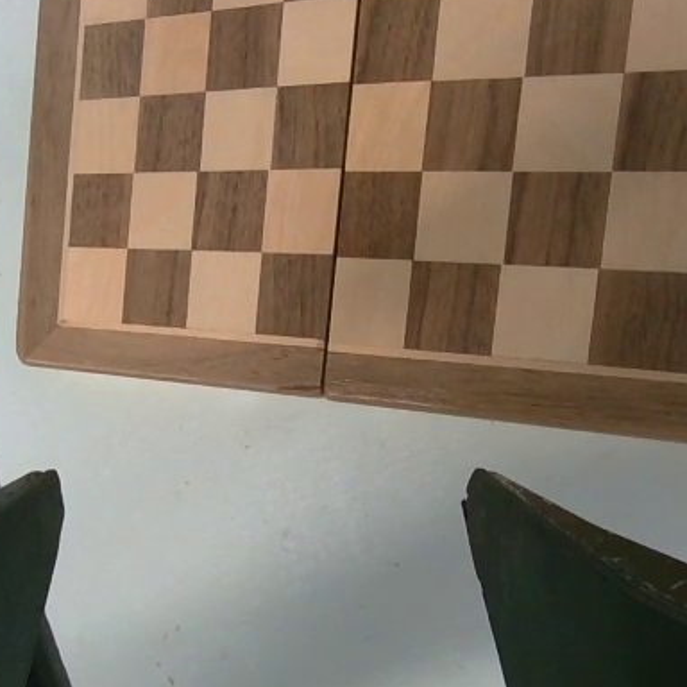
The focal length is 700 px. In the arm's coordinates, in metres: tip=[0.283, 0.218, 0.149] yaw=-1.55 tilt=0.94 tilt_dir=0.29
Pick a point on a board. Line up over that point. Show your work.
Board: at (555, 174)
Spot straight below the gripper: (382, 451)
Offset right in the image ~ 0.063 m
Offset up in the image ~ 0.091 m
Image right, in the arm's axes = (cos(yaw), sin(yaw)) = (cos(-1.55), sin(-1.55)) = (0.021, -1.000)
Image up, in the arm's axes = (-sin(yaw), cos(yaw)) = (1.000, 0.021)
Move = offset right * image right + offset up * image up = 0.063 * (0.021, -1.000) + 0.091 * (1.000, 0.021) = (0.092, -0.061) m
Goal = tip + move = (0.283, 0.218) + (0.092, -0.061) = (0.375, 0.157) m
Length of the move = sqrt(0.092**2 + (-0.061)**2) = 0.110 m
Already lined up (within 0.02 m)? 0.110 >= 0.02, so no
